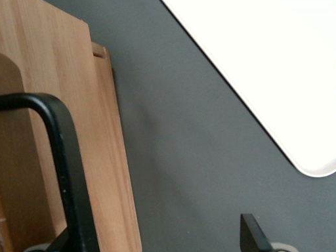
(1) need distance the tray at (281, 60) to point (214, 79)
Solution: 9.5 cm
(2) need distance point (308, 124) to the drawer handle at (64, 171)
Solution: 34.0 cm
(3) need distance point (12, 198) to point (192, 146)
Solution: 29.0 cm
